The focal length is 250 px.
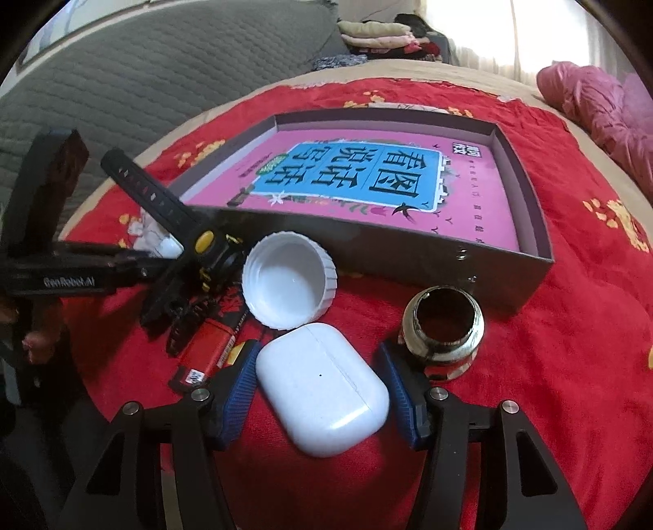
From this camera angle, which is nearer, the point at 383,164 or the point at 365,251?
the point at 365,251

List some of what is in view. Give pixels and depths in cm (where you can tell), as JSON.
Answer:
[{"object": "white cap", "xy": [290, 279], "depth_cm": 13.6}, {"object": "white earbud case", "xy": [323, 383], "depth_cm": 9.1}, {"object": "pink book", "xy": [367, 188], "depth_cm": 18.4}, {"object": "black-strapped yellow watch", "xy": [204, 241], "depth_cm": 13.4}, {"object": "red lighter", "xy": [204, 353], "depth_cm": 11.4}, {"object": "metal ring fitting", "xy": [443, 330]}]

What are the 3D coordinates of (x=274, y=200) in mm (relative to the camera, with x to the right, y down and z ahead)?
(-38, -65, 196)

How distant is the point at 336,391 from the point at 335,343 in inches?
0.88

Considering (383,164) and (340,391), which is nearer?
(340,391)

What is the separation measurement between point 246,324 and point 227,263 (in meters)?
0.039

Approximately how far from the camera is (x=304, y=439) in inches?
3.05

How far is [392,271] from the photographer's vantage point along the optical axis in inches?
5.06

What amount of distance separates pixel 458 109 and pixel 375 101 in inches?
5.74

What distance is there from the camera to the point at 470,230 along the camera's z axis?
0.136m

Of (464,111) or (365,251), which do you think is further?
(464,111)

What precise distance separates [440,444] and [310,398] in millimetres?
51

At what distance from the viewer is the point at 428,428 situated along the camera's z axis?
6.1cm

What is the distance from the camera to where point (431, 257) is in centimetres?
10.9

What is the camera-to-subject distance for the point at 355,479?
0.075 m

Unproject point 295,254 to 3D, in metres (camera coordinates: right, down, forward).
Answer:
(-0.014, -0.013, 0.130)

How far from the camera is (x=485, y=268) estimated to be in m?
0.099

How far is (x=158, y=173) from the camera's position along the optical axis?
324mm
